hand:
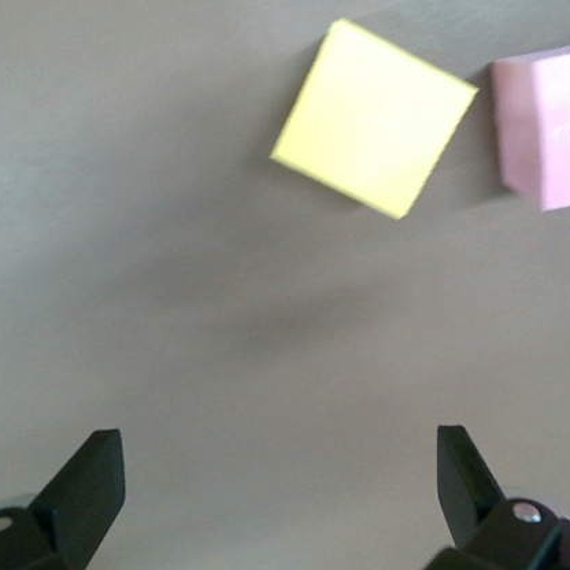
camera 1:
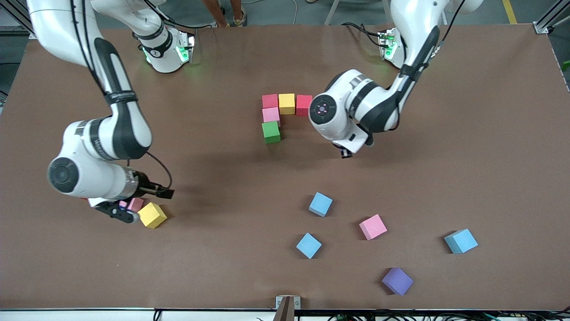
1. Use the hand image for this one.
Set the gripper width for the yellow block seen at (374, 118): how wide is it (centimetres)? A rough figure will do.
6
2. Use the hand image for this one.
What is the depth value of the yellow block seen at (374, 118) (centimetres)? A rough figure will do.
21
